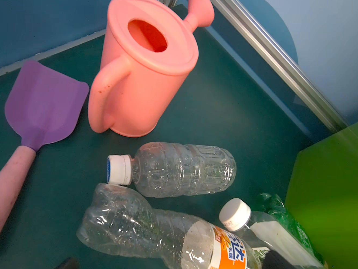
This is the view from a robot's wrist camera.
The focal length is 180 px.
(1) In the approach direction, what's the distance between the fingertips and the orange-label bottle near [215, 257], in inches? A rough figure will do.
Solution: 2 in
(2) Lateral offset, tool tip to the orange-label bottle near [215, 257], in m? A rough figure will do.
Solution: right by 0.05 m
